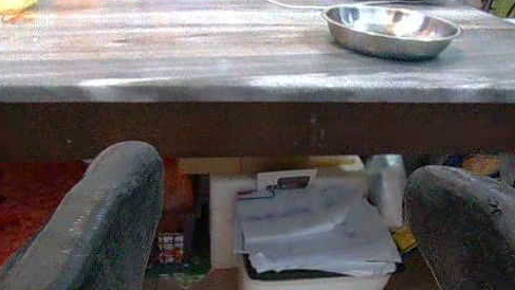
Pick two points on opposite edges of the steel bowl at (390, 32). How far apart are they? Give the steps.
True size: about 12.9 cm
Opposite edges: (327, 24), (450, 40)
Size in the image = sqrt((450 - 327)^2 + (40 - 24)^2) = 124 px
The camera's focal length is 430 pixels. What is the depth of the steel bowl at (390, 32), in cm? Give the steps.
Distance from the camera = focal length * true size / size in the image = 430 * 12.9 / 124 = 44.7 cm
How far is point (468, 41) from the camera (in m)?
0.551
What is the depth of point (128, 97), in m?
0.364
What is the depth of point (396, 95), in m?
0.397
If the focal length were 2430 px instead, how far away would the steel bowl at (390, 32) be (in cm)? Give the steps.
Distance from the camera = focal length * true size / size in the image = 2430 * 12.9 / 124 = 252.8 cm
